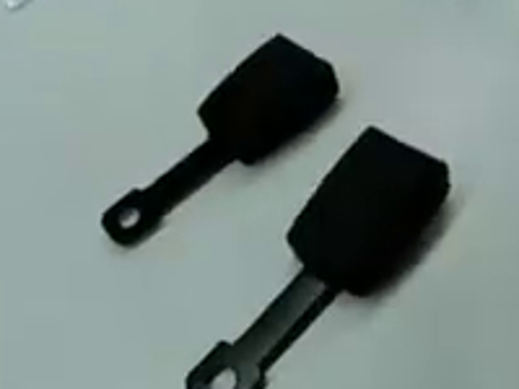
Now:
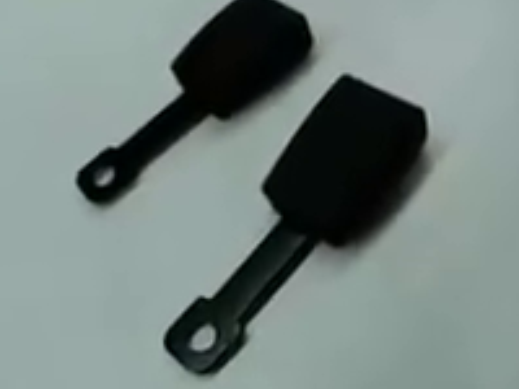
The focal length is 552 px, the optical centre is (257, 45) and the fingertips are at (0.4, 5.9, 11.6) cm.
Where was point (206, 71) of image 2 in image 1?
[232, 117]
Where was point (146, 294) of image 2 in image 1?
[166, 337]
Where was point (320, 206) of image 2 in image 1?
[342, 255]
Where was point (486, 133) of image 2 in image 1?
[504, 184]
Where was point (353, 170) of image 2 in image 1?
[376, 221]
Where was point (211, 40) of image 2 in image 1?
[238, 86]
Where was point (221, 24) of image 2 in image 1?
[248, 71]
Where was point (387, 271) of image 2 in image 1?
[407, 319]
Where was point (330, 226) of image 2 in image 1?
[352, 276]
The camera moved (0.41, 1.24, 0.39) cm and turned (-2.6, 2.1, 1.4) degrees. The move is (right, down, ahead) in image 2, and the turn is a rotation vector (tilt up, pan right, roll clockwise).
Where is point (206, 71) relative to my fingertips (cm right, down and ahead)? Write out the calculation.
Match in image 1: (232, 117)
Lens distortion: small
Corrected for the turn = (232, 117) rotated by (2.6, -2.1, -1.4) degrees = (213, 93)
Disparity in y = 93 − 71 = 22 px
Pixels from centre = 93 − 45 = 48 px
Depth = (focal length × move down − pixels from centre × move ahead) ÷ disparity = (552 × 1.24 − 48 × 0.39) ÷ 22 = (684.48 − 18.72) ÷ 22 = 665.76 ÷ 22 = 30.3 cm
Right of the camera = (x − centre x) × depth ÷ focal length = (206 − 257) × 30.3 ÷ 552 = -2.8 cm
Down from the camera = (y − centre y) × depth ÷ focal length = (71 − 45) × 30.3 ÷ 552 = 1.4 cm
From the fingertips = (right, down, depth) − fingertips = (-2.8, 1.4, 30.3) − (0.4, 5.9, 11.6) = (-3.2, -4.5, 18.7) cm
Would the fingertips close on that exact spot? no
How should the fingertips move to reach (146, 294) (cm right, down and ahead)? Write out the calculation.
Match in image 1: (166, 337)
Lens distortion: too large to triangulate
Depth ≈ 23.8 cm
Right of the camera ≈ -5.2 cm
Down from the camera ≈ 11.7 cm
From the fingertips = (right, down, depth) − fingertips = (-5.2, 11.7, 23.8) − (0.4, 5.9, 11.6) = (-5.6, 5.8, 12.2) cm
Would the fingertips close on that exact spot? no
